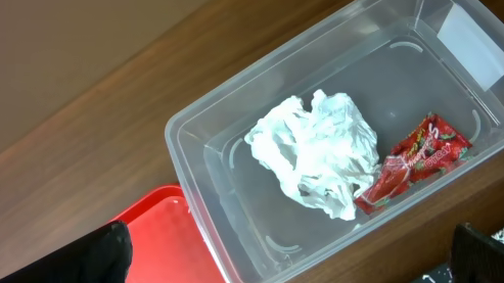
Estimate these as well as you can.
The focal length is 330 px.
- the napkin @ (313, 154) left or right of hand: right
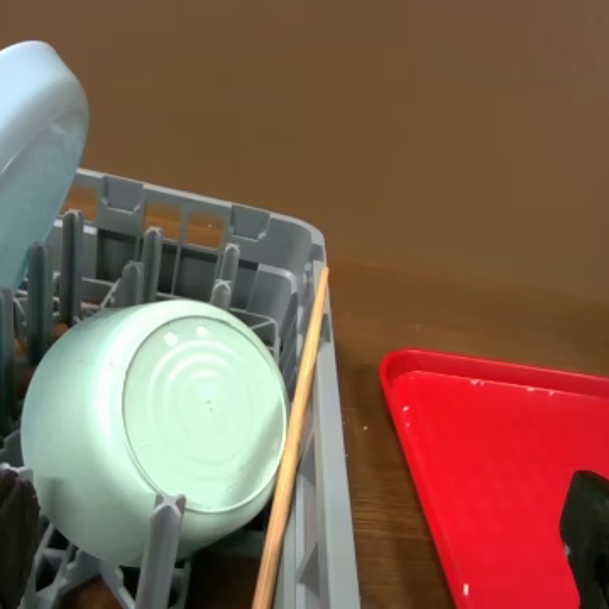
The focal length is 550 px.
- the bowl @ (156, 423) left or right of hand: left
